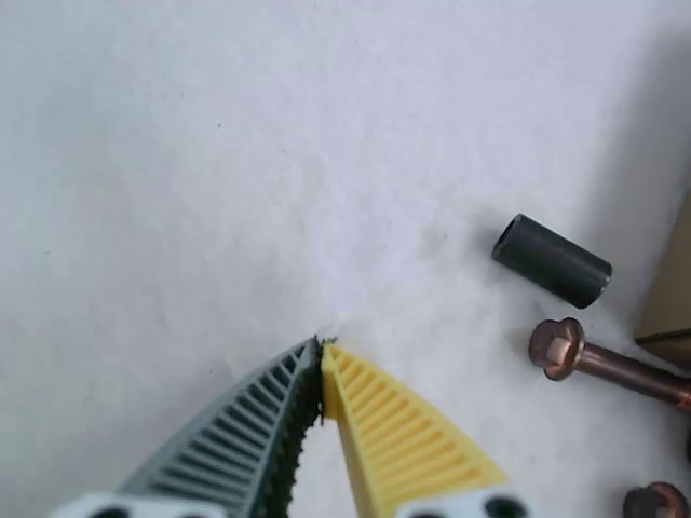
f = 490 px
Operator: How much more distant from the viewpoint is the surface at (207,23) than the surface at (154,266) in centimeters? Digits only.
Robot: 3.0
Operator: How far is the copper bolt at (604,362) to the surface at (510,295) in centimeters? Digits only.
Robot: 3.4
Operator: So how far away from us is the loose black sleeve at (551,261) in this picture in centimeters? Digits only.
Robot: 15.6
Operator: How do the surface at (259,137) and the copper bolt at (604,362) compare, which is closer to the camera?
Robot: copper bolt at (604,362)
